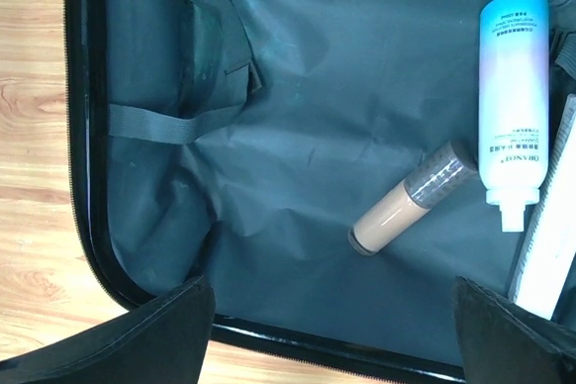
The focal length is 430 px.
Is it true or false that the white bottle near column 514, row 99 lies on the side of the tan tube opposite the right?
a. false
b. true
a

Is a small leftward camera yaw a good way to centre the white bottle near column 514, row 99?
a. no
b. yes
a

Dragging the tan tube to the right in the image: away from the centre or toward the centre?
a. away from the centre
b. toward the centre
a

If the centre marker had to be moved to sit on the long white box near column 565, row 208, should the marker go left or right?
a. right
b. left
a

